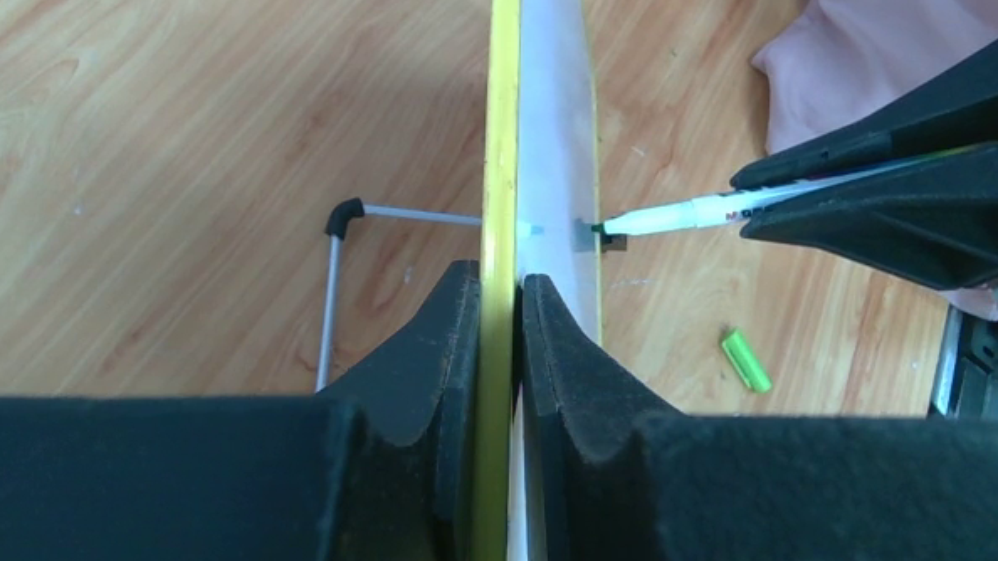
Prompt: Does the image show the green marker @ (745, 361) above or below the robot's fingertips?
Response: below

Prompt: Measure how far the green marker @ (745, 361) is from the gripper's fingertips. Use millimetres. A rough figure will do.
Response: 341

